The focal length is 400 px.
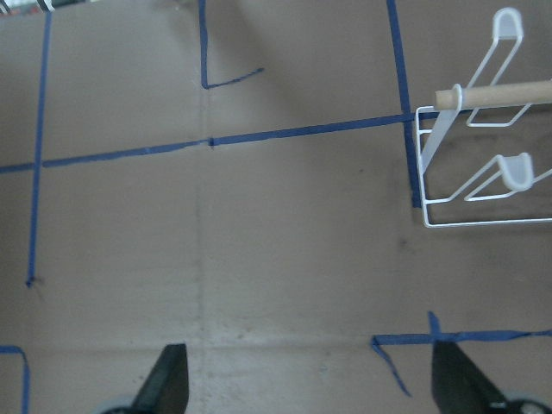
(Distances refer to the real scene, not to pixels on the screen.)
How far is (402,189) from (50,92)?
19.44 inches

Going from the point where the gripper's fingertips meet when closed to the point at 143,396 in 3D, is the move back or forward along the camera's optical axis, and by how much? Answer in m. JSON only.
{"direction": "back", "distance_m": 0.049}

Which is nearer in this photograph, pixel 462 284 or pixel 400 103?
pixel 462 284

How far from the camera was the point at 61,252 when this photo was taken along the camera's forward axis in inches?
20.19

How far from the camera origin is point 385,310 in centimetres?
41.8

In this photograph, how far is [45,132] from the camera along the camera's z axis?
0.553 m

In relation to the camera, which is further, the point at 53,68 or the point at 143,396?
the point at 53,68

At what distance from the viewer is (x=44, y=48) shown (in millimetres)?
579

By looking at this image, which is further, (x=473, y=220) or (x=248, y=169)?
(x=248, y=169)

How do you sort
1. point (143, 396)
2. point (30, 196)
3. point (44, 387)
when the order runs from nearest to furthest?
point (143, 396)
point (44, 387)
point (30, 196)

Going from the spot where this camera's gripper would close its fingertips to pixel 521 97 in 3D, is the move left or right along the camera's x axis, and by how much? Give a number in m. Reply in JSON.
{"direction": "right", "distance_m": 0.146}

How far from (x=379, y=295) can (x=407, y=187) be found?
12.0 cm

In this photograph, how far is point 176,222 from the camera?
19.13 inches

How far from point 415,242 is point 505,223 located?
9.1 centimetres

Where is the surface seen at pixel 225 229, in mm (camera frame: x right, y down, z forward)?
(-61, 27, 471)

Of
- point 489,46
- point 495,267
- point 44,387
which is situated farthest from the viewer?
point 44,387

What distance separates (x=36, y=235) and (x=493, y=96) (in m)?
0.539

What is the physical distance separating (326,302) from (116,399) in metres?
0.269

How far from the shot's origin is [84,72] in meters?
0.556

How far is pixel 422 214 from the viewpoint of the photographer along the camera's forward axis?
42.7cm

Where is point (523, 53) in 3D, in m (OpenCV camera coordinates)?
(0.268, -0.168, 0.435)

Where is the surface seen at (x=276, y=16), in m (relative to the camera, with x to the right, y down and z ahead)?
(-0.002, -0.240, 0.506)

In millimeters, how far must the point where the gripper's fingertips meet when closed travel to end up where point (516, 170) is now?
197

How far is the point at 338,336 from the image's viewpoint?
1.390ft

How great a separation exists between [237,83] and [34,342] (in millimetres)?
413

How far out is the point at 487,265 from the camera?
405mm

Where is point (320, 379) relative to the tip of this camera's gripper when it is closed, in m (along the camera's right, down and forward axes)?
(0.033, 0.123, 0.260)
